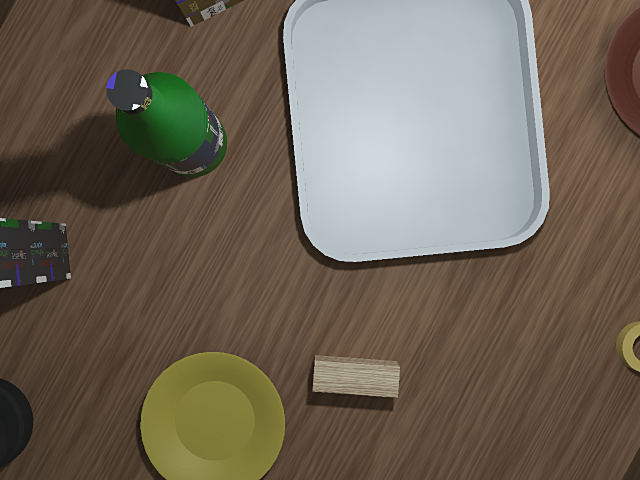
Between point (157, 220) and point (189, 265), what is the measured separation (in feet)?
0.20

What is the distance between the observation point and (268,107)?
0.88m

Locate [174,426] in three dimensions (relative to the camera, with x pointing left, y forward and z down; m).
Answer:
(0.159, 0.875, 0.204)

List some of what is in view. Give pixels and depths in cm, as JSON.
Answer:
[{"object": "bottle", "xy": [167, 122], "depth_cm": 65.3}, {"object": "plate", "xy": [212, 420], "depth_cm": 87.5}]

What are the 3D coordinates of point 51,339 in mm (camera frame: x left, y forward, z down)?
(296, 880, 110)

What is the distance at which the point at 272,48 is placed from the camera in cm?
88.2

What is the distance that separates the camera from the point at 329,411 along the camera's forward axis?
2.885ft

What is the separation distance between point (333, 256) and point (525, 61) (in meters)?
0.29

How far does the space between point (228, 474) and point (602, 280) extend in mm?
461

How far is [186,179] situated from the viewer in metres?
0.88

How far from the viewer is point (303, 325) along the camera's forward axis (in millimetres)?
880

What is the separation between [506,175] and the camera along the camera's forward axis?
2.880ft

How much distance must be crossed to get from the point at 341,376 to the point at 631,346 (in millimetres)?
315

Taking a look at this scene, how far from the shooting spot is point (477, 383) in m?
0.88

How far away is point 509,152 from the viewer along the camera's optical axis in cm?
87.8
